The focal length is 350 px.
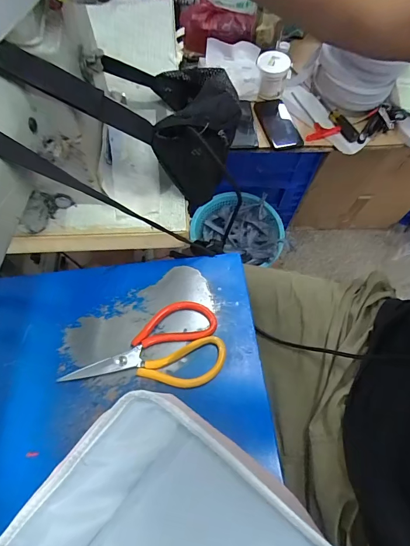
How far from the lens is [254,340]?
44.3cm

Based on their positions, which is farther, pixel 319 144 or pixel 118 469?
pixel 319 144

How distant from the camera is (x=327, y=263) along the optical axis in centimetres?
123.5

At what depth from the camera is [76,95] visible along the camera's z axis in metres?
0.31

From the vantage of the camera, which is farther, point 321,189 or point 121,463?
point 321,189

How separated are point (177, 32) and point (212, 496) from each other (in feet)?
2.19

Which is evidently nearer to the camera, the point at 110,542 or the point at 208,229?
the point at 110,542

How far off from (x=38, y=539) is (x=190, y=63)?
97.9 cm

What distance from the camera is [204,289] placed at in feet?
1.53

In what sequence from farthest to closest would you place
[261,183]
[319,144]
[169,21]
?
[261,183] → [319,144] → [169,21]

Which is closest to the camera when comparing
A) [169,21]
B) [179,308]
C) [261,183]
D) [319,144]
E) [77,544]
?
[77,544]

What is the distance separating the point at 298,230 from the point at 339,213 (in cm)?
15.2

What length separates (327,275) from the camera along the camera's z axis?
1218 millimetres

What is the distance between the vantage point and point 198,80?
50.0cm

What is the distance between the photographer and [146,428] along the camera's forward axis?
1.221 ft

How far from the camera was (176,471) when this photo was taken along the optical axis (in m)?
0.36

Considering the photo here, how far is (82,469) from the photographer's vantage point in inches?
13.95

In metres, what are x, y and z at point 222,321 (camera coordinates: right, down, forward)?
(0.022, 0.063, 0.448)

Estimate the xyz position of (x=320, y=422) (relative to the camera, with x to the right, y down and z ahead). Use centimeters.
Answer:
(15.0, 19.3, 44.8)

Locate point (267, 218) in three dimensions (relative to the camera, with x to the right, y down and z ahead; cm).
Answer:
(18.7, -16.4, 103.6)

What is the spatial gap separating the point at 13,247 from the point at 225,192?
0.71 m

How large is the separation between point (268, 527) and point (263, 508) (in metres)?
0.02

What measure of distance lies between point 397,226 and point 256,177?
632mm
